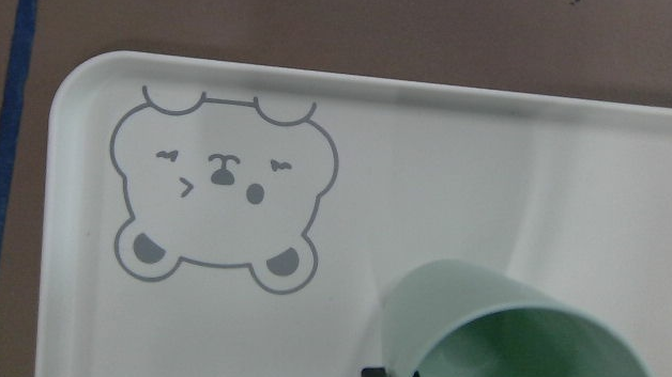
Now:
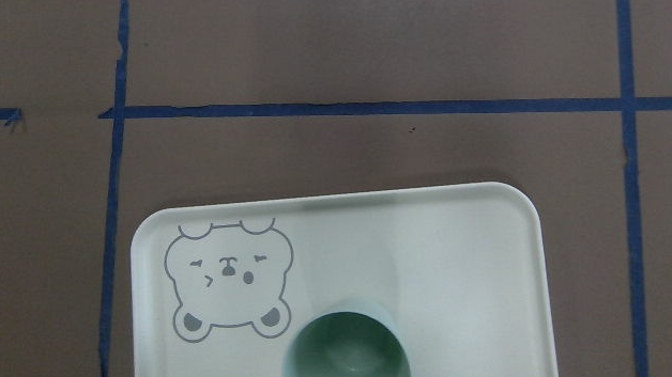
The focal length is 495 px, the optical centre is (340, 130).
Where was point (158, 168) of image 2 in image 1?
out of view
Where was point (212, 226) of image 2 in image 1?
[204, 99]
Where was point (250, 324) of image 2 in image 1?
[247, 267]
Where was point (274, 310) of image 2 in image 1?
[291, 252]
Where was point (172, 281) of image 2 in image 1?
[121, 178]
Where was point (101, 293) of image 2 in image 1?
out of view
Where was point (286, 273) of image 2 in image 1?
[320, 198]
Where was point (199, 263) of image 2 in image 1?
[173, 155]
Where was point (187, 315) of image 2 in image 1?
[141, 237]
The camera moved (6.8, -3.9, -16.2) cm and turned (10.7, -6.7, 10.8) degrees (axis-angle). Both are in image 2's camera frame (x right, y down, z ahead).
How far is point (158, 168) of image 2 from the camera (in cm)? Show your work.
In image 1: out of view, so can't triangulate
Depth ≈ 40.0 cm
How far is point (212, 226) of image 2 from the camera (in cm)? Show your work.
In image 1: (204, 99)
Lens distortion: small
Without the rotation = (204, 99) rotated by (-10.7, 6.7, -10.8) degrees = (269, 211)
Shift in x = 269 - 212 = 57 px
Pixels from centre = 269 - 340 = -71 px
Depth = (focal length · move right - pixels from centre · move ahead) / shift = (495 · 6.8 - (-71) · (-16.2)) / 57 = (3366 - 1150.2) / 57 = 2215.8 / 57 = 38.9 cm
